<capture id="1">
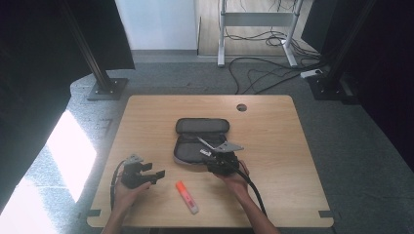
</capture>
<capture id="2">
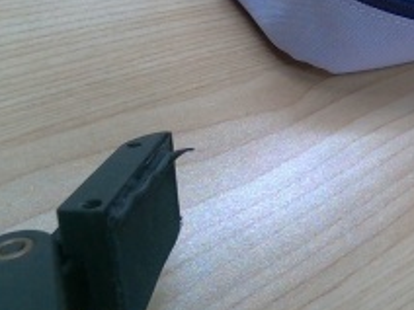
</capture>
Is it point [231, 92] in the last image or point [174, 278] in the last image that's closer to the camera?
Point [174, 278] in the last image is in front.
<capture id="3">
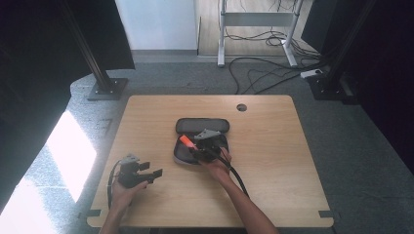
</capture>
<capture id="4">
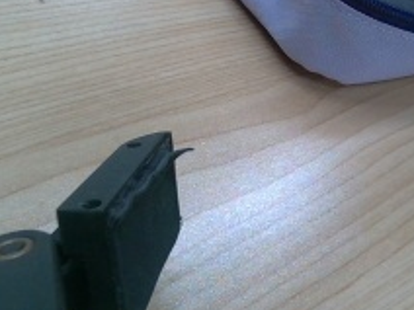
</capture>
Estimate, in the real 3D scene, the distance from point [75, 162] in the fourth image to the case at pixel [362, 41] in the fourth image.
They're about 11.1 centimeters apart.
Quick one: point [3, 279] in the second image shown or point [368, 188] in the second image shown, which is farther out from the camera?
The farther one is point [368, 188] in the second image shown.
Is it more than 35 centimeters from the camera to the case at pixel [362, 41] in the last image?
No
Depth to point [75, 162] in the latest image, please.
Maybe 14.7 centimeters.
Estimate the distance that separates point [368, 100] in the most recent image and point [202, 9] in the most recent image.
Around 8.5 centimeters, point to point.
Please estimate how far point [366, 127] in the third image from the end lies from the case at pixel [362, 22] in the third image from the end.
~4.2 centimeters
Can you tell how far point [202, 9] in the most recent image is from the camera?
Point [202, 9] in the most recent image sits about 19.6 centimeters away.
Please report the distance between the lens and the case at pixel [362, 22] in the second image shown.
14.5 centimeters.
